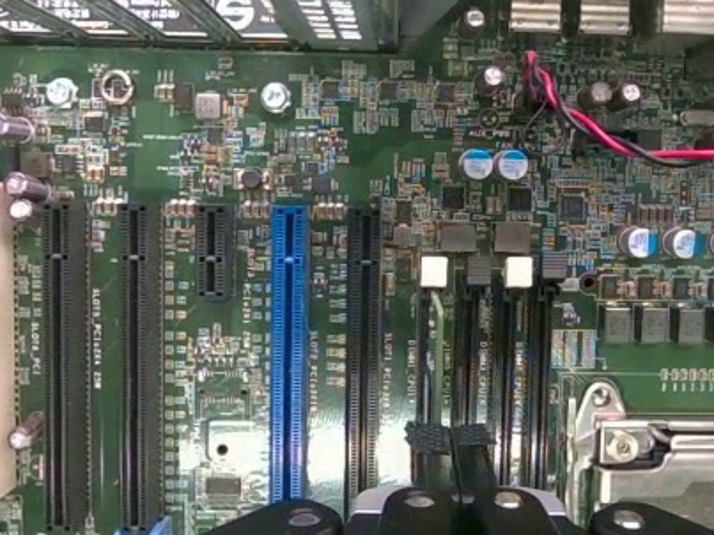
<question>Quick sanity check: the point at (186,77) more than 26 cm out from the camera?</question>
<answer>nope</answer>
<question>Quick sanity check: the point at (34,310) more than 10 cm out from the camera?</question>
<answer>yep</answer>
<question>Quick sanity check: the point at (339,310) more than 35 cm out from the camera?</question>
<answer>nope</answer>
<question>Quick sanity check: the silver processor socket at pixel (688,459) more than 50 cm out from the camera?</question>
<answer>nope</answer>
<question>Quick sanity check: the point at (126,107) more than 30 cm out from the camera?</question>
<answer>nope</answer>
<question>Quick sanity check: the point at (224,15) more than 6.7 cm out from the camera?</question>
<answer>yep</answer>
